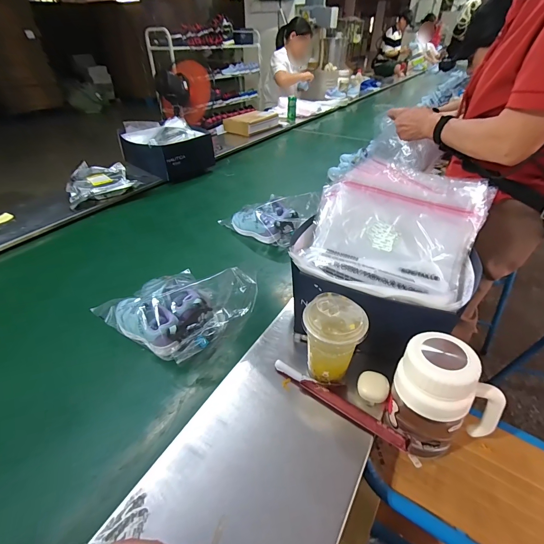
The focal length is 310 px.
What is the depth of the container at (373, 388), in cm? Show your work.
Edge pixels: (373, 371), (373, 405)
Real span ≈ 5.5 cm
Span in the image = 405 - 371 = 34 px
Depth = focal length * real span / span in the image = 310 * 5.5 / 34 = 50.1 cm
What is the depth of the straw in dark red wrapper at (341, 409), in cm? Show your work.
Edge pixels: (274, 364), (407, 447)
Real span ≈ 24.3 cm
Span in the image = sqrt((407 - 274)^2 + (447 - 364)^2) = 157 px
Depth = focal length * real span / span in the image = 310 * 24.3 / 157 = 48.0 cm
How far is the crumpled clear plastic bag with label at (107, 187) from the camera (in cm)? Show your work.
Edge pixels: (69, 207), (142, 183)
Real span ≈ 27.6 cm
Span in the image = sqrt((142 - 69)^2 + (207 - 183)^2) = 77 px
Depth = focal length * real span / span in the image = 310 * 27.6 / 77 = 111.1 cm
